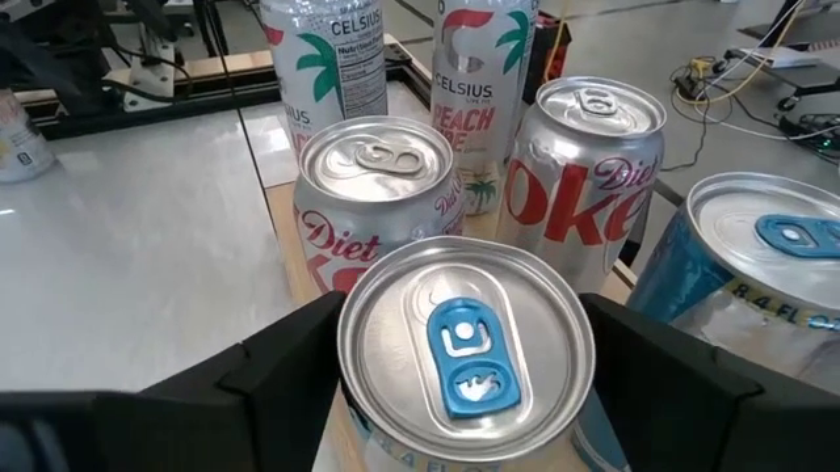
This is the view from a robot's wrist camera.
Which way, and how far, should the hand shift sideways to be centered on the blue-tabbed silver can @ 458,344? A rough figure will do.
left: 4 mm
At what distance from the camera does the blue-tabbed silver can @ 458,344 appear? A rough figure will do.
86 mm
